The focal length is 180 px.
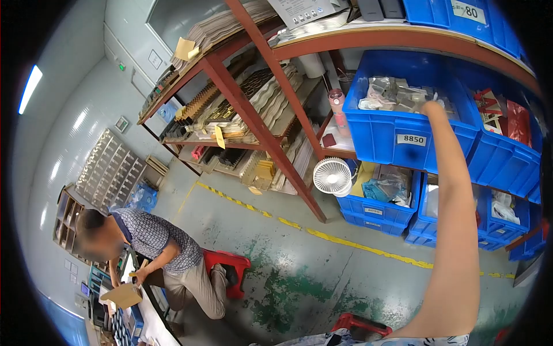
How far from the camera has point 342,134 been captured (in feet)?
2.28

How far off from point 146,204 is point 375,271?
3710 millimetres

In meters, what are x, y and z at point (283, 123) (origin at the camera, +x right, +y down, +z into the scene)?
(-0.002, -0.206, 0.652)

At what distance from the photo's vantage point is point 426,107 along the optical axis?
29.0 centimetres

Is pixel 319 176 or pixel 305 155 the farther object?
pixel 305 155

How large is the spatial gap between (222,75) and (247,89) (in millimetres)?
279

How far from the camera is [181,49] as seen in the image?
352 mm

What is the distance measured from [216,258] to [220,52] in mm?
1206

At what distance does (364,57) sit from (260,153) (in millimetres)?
709

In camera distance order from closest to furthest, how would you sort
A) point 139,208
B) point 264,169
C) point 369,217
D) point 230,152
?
point 264,169 → point 369,217 → point 230,152 → point 139,208

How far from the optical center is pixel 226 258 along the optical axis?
1163 mm

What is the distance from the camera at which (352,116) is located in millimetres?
451

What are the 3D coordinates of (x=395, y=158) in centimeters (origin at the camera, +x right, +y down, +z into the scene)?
(37.1, -6.1, 50.0)

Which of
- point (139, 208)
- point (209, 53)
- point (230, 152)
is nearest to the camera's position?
point (209, 53)

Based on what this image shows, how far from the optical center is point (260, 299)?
106.2cm

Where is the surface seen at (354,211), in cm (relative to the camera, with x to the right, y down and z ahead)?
(38.2, 18.6, 89.9)

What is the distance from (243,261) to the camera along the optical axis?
4.075ft

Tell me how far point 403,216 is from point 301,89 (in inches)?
30.80

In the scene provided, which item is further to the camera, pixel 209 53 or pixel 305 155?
pixel 305 155

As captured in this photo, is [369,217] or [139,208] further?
[139,208]

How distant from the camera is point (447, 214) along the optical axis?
0.591ft

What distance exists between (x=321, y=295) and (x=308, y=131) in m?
0.97

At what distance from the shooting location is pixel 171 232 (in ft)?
2.67
